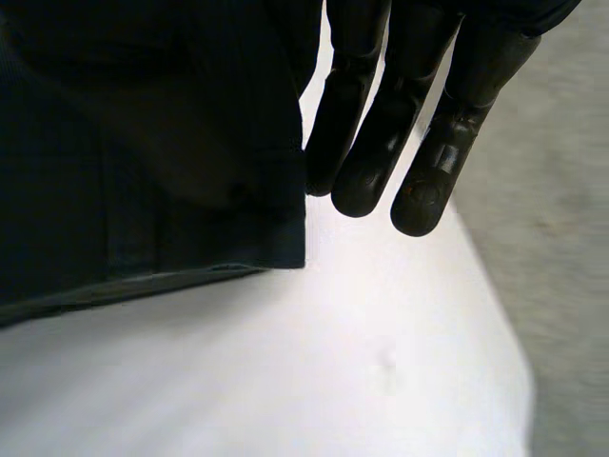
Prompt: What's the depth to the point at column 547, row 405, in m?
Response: 0.619 m

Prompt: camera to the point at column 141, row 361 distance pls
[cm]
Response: 17.8 cm

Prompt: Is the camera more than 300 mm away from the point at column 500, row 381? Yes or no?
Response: yes

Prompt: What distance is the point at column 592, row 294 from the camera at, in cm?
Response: 55.0 cm

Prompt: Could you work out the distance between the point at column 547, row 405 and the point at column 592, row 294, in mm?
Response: 210 mm

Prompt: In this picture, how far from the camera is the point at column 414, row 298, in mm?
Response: 403 mm

